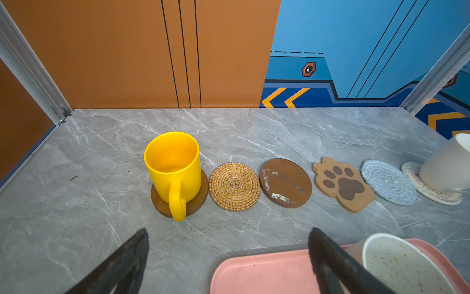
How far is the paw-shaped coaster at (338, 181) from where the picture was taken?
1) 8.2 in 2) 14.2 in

2

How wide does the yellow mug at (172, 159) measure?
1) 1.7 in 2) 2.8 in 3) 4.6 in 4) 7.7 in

2

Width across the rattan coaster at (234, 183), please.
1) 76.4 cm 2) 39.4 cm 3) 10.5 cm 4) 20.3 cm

3

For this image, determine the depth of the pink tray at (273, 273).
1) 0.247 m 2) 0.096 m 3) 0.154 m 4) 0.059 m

1

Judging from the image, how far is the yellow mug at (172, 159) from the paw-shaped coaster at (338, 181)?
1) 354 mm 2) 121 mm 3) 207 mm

1

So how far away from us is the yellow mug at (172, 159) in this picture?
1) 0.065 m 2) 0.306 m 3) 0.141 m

2

